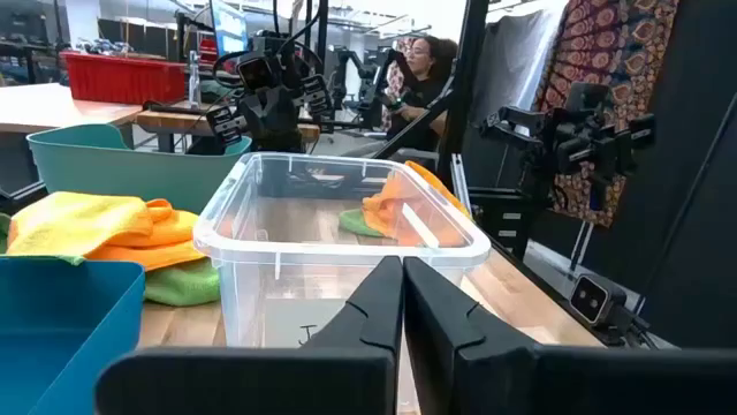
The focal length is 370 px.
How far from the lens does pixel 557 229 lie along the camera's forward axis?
3.131 metres

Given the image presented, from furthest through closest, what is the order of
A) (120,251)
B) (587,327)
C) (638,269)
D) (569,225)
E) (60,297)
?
(569,225), (638,269), (587,327), (120,251), (60,297)

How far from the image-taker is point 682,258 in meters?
2.105

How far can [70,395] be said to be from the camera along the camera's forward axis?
0.231 meters

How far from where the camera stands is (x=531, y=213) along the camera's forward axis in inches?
35.55

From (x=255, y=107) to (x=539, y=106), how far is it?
333.8 cm

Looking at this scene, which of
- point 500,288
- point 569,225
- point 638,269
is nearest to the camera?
point 500,288

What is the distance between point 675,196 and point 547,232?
1.133m

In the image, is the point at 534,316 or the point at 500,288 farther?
the point at 500,288

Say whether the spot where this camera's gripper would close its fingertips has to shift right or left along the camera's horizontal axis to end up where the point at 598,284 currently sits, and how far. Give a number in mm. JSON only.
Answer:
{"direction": "right", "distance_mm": 256}

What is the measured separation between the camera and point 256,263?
20.4 cm

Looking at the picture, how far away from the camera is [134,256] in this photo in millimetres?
378

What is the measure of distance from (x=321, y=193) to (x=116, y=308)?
0.794 feet

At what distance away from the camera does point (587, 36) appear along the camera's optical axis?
279.1cm

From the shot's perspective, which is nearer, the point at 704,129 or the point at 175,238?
the point at 175,238

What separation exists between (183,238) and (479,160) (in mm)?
3996

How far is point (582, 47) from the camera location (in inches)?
112.03

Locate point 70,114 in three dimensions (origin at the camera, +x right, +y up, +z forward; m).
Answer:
(-1.180, 0.377, 1.450)

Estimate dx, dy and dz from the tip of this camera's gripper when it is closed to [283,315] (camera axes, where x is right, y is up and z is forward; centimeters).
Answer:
(-6.5, -4.7, 12.5)

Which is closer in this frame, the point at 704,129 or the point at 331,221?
the point at 331,221

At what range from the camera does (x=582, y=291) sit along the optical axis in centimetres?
45.1

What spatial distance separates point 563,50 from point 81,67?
10.790 feet

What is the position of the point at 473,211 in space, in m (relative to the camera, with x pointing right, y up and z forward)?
(0.239, -0.002, 0.866)

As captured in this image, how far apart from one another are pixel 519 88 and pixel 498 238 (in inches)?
126.31

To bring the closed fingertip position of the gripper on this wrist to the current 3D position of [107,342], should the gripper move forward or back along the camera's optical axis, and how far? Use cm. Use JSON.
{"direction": "forward", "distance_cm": 15.7}

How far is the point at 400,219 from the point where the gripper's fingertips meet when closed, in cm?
32.2

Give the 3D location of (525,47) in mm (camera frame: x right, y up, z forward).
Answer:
(1484, 1560, 3552)
